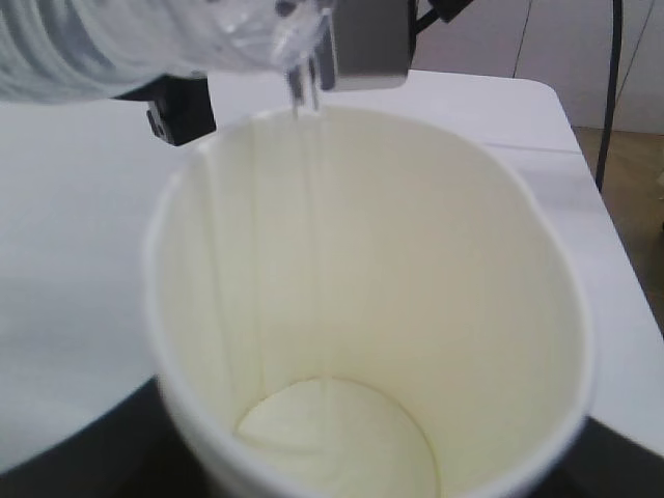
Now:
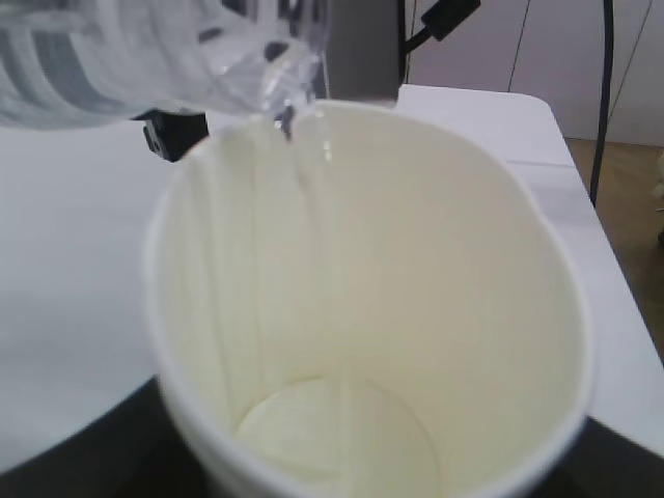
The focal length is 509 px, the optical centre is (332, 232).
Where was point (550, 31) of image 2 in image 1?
[557, 16]
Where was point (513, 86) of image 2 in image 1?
[518, 69]
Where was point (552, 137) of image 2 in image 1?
[559, 123]
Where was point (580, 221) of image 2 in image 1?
[586, 209]
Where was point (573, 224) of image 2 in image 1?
[579, 212]
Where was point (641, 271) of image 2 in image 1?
[645, 259]
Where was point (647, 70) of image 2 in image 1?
[655, 56]
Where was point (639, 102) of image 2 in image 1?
[646, 88]
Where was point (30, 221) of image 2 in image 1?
[31, 206]
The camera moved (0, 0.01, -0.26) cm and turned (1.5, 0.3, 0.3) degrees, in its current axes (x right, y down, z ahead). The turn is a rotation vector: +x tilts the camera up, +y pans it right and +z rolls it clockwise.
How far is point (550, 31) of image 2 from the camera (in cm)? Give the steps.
In image 1: (557, 16)
Lens distortion: small
With the camera's turn undone = (557, 16) rotated by (-1.5, -0.3, -0.3) degrees = (550, 31)
Disparity in x = 550 − 550 = 0 px, too small to triangulate
Depth ≈ 170.1 cm
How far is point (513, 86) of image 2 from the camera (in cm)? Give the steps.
In image 1: (518, 69)
Lens distortion: small
With the camera's turn undone = (518, 69) rotated by (-1.5, -0.3, -0.3) degrees = (513, 83)
Disparity in y = 83 − 86 = -3 px, too small to triangulate
Depth ≈ 183.1 cm
